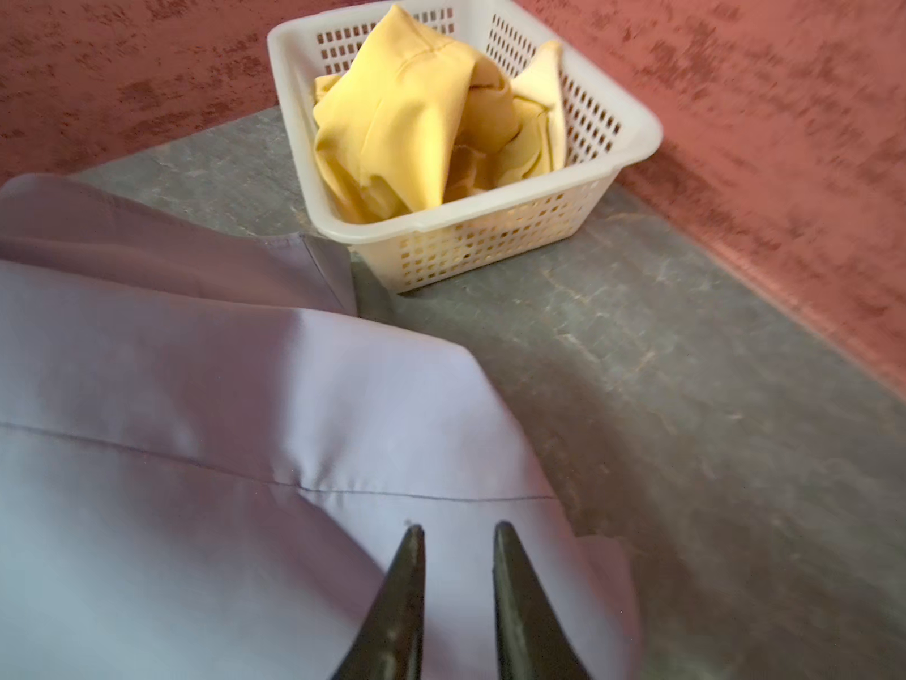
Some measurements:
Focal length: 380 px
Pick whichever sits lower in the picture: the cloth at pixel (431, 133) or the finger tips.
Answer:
In the picture, the finger tips appear lower than the cloth at pixel (431, 133).
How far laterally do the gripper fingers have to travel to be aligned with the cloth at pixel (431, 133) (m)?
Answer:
That's 0.016m to the left.
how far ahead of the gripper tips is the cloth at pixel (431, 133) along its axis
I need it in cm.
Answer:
It's 20.8cm.
